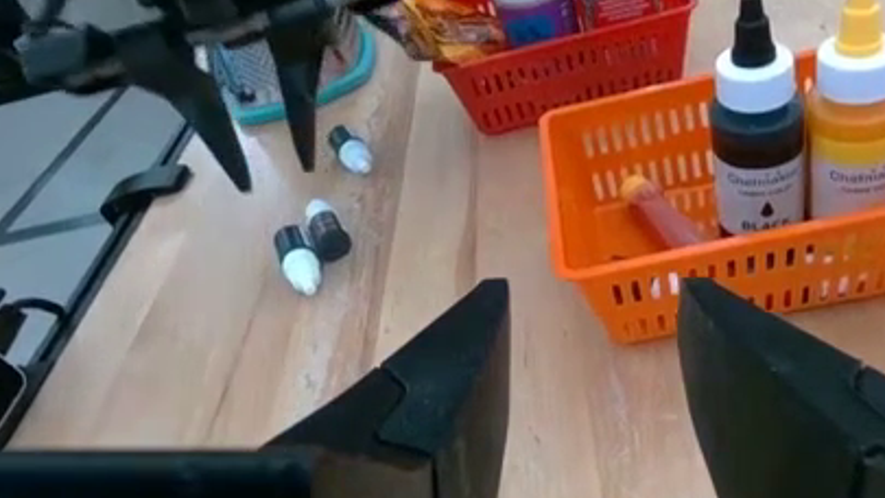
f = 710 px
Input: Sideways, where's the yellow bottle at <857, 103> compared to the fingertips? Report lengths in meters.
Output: 0.103 m right, more or less.
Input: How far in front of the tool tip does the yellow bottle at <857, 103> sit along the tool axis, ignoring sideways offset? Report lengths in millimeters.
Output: The yellow bottle at <857, 103> is 141 mm ahead.
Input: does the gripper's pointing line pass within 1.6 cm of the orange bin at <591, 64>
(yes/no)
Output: no
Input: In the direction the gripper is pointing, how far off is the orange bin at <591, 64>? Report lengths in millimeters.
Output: About 312 mm along the axis.
